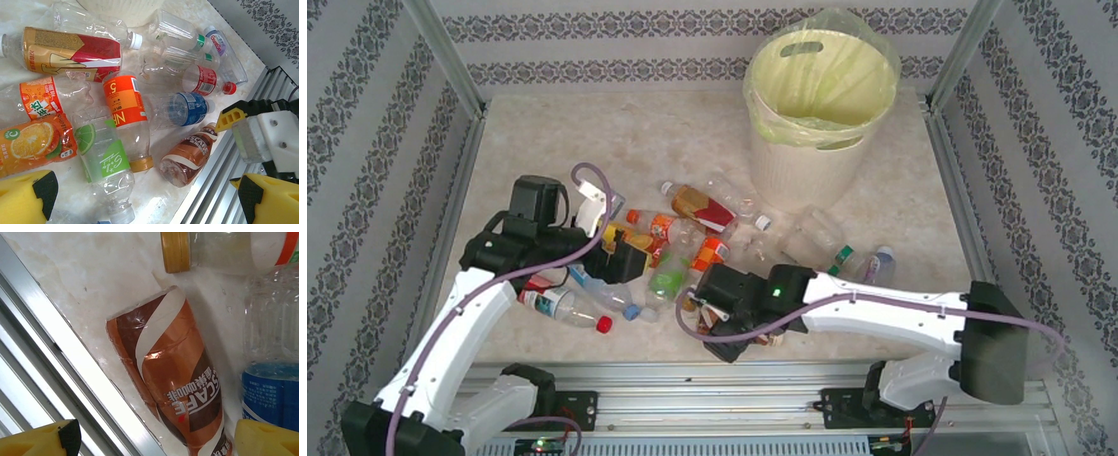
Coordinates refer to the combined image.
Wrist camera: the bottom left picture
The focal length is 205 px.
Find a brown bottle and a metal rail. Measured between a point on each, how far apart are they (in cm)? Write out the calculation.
Brown bottle: pixel (166, 382), depth ≈ 12.2 cm
Metal rail: pixel (53, 366), depth ≈ 18.0 cm
Offset across the image ≈ 9.8 cm
Depth offset = 18.0 − 12.2 = 5.8 cm
Distance = √(offset across the image² + depth offset²) = √(9.8² + 5.8²) = 11.4 cm
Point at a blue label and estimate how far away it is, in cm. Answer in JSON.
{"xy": [281, 397], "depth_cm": 12.7}
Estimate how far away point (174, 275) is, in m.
0.170
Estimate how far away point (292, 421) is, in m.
0.125
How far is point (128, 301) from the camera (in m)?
0.173
